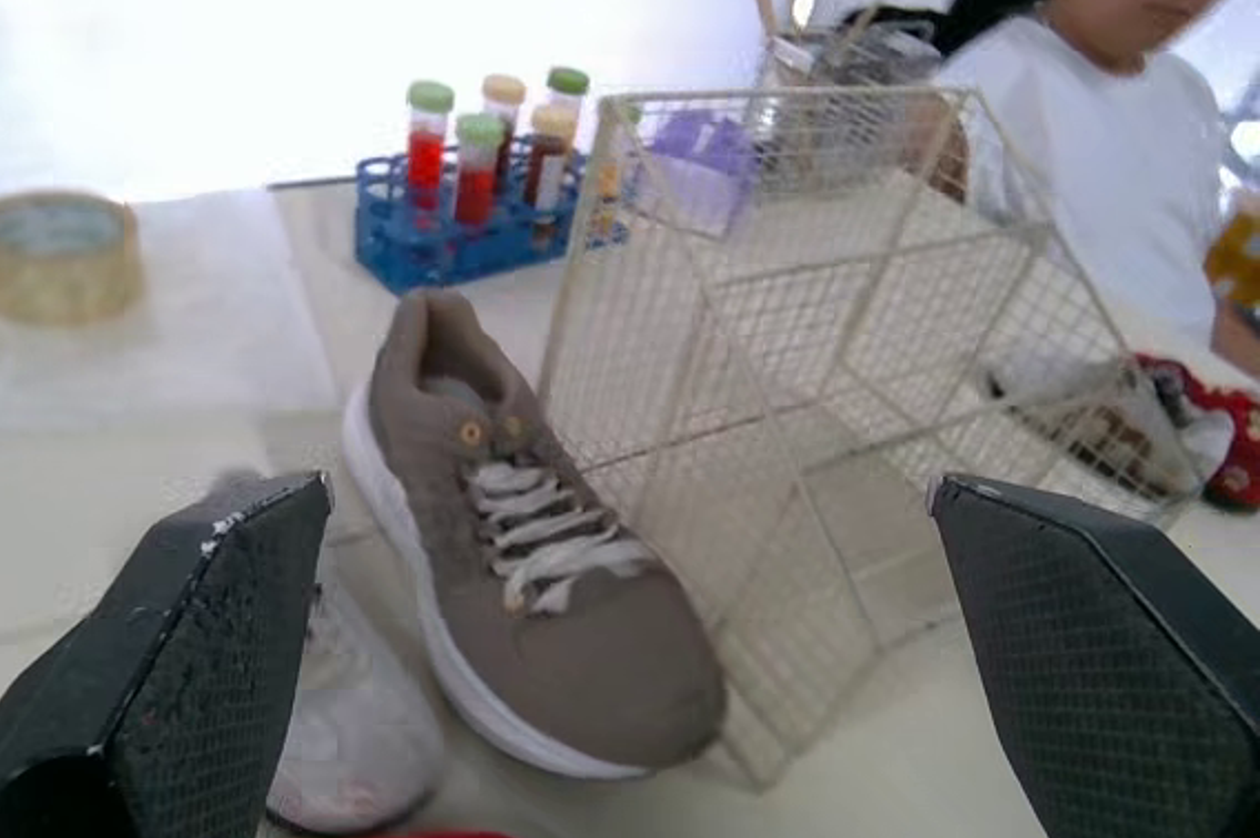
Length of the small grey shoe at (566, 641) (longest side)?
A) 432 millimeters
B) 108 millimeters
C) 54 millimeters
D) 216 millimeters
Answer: D) 216 millimeters
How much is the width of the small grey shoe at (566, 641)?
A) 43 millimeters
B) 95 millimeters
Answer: B) 95 millimeters
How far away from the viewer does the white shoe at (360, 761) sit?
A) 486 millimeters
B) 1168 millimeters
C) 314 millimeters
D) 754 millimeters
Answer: C) 314 millimeters
